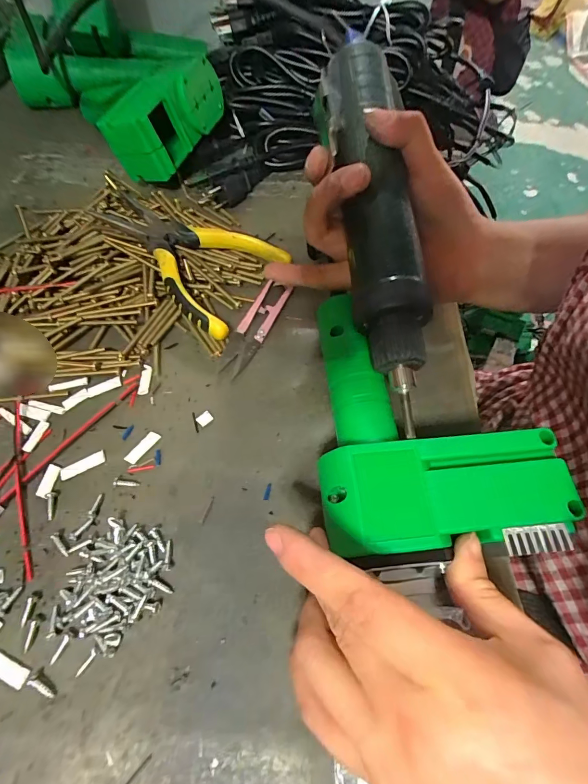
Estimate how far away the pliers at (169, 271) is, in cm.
29.5
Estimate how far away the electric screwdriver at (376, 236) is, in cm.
22.2
